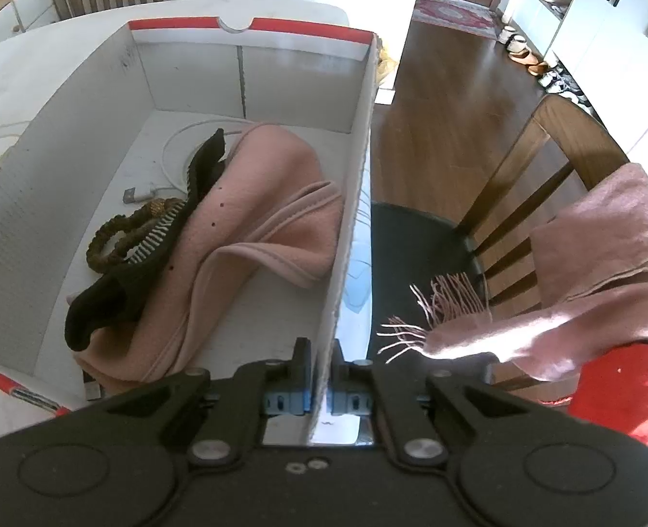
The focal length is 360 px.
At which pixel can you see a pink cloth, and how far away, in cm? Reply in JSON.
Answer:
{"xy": [249, 221], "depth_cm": 20.3}

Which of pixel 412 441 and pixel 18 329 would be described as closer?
pixel 412 441

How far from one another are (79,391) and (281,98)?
0.276 meters

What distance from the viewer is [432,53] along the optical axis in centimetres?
171.8

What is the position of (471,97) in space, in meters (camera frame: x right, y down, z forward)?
(0.744, -0.830, 1.561)

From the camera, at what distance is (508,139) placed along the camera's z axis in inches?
56.88

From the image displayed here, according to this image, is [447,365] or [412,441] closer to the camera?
[412,441]

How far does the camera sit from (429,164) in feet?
4.281

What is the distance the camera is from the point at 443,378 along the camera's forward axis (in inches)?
3.27

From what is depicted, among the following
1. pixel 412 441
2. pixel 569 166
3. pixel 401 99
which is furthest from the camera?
pixel 401 99

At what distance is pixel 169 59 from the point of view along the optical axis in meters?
0.251

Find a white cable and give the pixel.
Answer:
[140, 194]

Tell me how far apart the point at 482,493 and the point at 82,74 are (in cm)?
30.3

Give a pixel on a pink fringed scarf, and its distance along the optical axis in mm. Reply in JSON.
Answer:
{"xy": [606, 261], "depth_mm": 321}

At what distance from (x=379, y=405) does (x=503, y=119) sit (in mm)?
1839

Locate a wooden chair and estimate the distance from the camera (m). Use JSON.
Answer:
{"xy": [510, 183], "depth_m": 0.534}

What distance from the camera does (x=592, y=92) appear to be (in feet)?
4.679

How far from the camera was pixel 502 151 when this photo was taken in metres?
1.398

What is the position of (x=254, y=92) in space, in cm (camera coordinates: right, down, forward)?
(-5.9, -14.6, 27.9)

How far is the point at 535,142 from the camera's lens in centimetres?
44.6

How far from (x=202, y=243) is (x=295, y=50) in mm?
165
